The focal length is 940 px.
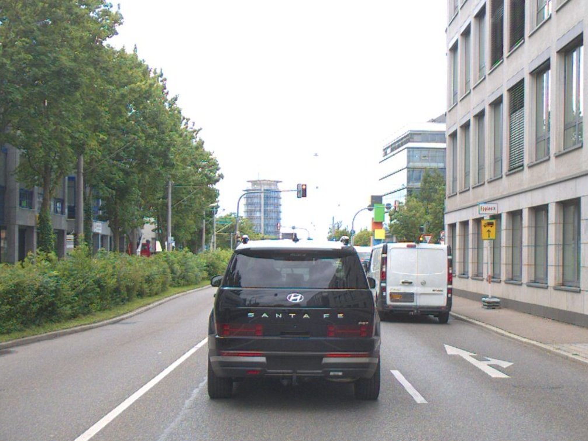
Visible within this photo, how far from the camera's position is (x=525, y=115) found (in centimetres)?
2662

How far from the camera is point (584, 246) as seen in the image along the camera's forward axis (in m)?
21.3

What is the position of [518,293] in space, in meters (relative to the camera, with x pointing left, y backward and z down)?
(-6.48, -27.13, 2.03)

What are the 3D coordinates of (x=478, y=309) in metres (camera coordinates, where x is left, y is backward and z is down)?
(-5.49, -27.98, 2.54)

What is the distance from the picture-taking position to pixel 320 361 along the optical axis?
9254 millimetres

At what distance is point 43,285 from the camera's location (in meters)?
20.1

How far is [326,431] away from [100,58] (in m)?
36.9

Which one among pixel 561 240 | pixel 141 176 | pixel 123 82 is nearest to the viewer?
pixel 561 240

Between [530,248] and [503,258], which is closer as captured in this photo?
[530,248]

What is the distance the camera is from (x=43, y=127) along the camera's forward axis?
121 ft

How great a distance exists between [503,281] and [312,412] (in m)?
20.4

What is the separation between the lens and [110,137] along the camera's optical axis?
51831mm

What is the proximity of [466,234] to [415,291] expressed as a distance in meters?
14.1

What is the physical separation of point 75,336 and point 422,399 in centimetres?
1135

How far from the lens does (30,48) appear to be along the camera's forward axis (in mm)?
34418

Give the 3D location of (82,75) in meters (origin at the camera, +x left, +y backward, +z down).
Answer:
(7.66, -34.62, -5.02)

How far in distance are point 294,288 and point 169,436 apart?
1873mm

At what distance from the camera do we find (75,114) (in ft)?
135

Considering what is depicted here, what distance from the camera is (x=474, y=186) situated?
111 feet

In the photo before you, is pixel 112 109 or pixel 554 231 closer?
pixel 554 231

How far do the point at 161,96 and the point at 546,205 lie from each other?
123 feet

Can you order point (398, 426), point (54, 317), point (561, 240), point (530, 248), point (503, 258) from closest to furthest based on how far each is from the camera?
point (398, 426) → point (54, 317) → point (561, 240) → point (530, 248) → point (503, 258)

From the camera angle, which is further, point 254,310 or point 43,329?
point 43,329
